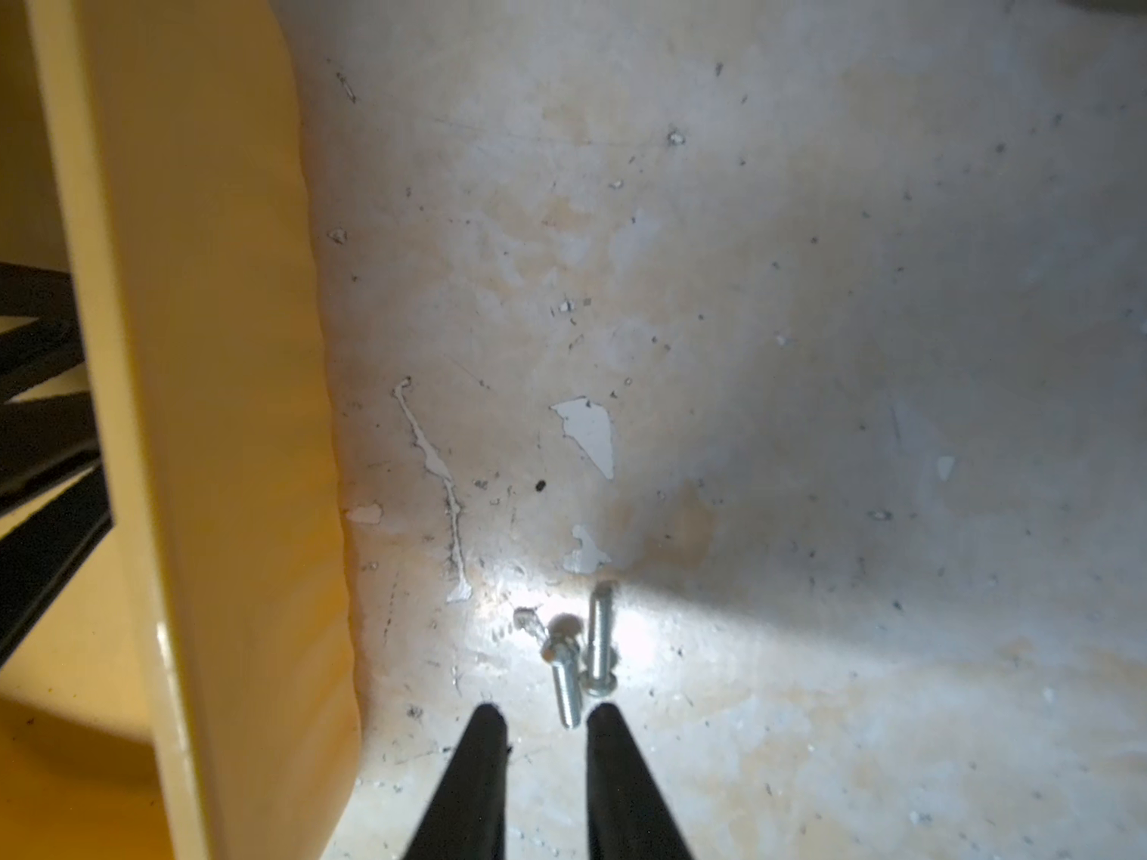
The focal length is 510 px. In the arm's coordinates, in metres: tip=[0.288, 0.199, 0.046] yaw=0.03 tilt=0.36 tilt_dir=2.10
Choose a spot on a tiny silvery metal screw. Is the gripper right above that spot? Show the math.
Tiny silvery metal screw: pixel (562, 653)
Spot straight below the gripper: (560, 636)
Offset right in the image ≈ 0.001 m
Offset up in the image ≈ -0.004 m
Image right, in the arm's axes = (cos(yaw), sin(yaw)) = (cos(0.03), sin(0.03)) = (1.000, 0.030)
Image up, in the arm's axes = (-sin(yaw), cos(yaw)) = (-0.030, 1.000)
Move = offset right · image right + offset up · image up = 0.001 · (1.000, 0.030) + (-0.004) · (-0.030, 1.000) = (0.001, -0.004) m
New position = tip + move = (0.288, 0.199) + (0.001, -0.004) = (0.289, 0.195) m
Length of the move = √(0.001² + (-0.004)²) = 0.004 m
Lined up (within 0.02 m)? 0.004 < 0.02, so yes
